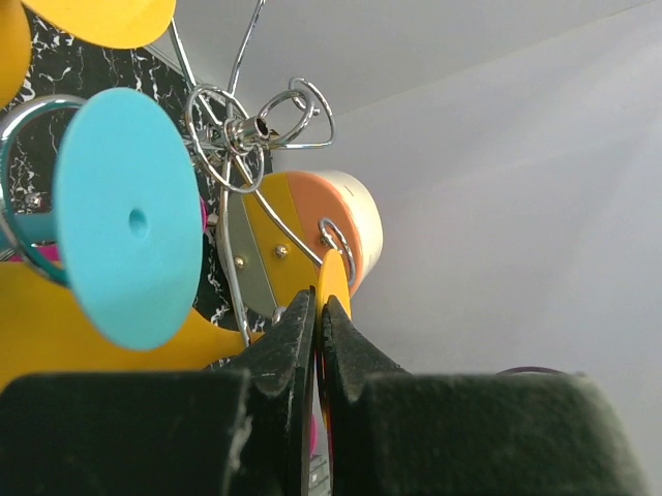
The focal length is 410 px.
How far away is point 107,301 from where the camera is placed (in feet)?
0.329

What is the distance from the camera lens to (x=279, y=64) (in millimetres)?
778

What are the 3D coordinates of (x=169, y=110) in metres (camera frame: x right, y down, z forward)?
(-0.252, -0.230, 0.657)

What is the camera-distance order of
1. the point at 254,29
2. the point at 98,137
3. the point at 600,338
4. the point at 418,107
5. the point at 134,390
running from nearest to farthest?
1. the point at 134,390
2. the point at 98,137
3. the point at 600,338
4. the point at 254,29
5. the point at 418,107

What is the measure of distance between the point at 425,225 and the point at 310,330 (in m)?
0.732

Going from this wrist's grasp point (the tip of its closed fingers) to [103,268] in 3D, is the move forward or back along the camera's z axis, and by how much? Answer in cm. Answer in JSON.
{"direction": "back", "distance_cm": 4.8}

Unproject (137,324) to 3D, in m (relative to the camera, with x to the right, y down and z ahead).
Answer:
(-0.051, 0.020, 0.110)

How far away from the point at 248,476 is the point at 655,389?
30.63 inches

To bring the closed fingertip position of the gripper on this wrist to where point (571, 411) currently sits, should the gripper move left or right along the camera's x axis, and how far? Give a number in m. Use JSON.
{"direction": "right", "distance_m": 0.022}

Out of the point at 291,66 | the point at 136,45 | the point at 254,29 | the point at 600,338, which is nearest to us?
the point at 136,45

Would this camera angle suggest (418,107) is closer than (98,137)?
No

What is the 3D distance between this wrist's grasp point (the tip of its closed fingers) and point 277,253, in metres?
0.463

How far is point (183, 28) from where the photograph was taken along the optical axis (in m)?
0.657

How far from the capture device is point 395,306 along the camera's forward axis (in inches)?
31.74

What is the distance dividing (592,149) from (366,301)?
1.606 feet

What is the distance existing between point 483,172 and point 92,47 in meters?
0.673

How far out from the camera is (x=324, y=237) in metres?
0.578

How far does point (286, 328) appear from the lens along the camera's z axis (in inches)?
4.19

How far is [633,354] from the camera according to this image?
61.9 centimetres

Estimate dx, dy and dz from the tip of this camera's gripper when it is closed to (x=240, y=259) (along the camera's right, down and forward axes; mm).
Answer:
(-128, -5, 486)

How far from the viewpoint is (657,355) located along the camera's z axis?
0.606 metres

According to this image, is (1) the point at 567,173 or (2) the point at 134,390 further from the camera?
(1) the point at 567,173

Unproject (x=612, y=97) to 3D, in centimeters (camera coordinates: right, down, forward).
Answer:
(50.3, -26.6, 69.5)

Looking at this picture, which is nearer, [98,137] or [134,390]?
[134,390]

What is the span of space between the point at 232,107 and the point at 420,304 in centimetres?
64.2

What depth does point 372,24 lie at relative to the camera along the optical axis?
71.3 cm

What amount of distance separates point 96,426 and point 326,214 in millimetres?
553
